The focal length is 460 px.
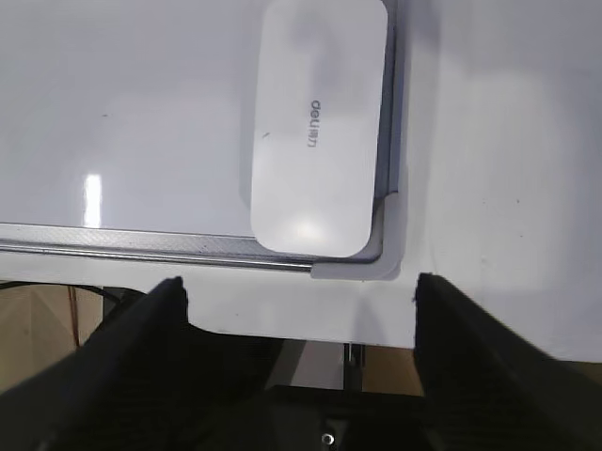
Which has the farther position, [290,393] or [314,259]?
[290,393]

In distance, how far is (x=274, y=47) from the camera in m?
0.23

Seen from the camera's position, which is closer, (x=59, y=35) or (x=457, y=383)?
(x=457, y=383)

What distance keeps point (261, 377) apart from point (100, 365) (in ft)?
0.72

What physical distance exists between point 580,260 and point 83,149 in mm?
287

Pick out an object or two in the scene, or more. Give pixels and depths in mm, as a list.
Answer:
- grey corner cap (376,266): 244 mm
- eraser (319,127): 221 mm

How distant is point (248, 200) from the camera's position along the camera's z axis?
265 millimetres

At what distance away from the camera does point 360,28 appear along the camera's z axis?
0.724 feet

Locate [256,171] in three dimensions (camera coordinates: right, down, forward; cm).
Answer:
(-2.3, -1.8, 22.9)

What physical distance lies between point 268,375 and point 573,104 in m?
0.23

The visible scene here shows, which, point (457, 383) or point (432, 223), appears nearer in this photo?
point (457, 383)

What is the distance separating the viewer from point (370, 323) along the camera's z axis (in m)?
0.27

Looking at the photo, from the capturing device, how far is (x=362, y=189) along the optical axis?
0.22 metres

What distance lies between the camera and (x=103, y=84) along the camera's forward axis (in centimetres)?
27.6

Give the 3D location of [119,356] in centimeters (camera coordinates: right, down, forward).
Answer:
(-3.2, 2.6, 8.2)

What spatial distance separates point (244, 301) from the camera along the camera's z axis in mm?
277

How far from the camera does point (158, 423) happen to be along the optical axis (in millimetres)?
102

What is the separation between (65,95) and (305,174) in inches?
6.41
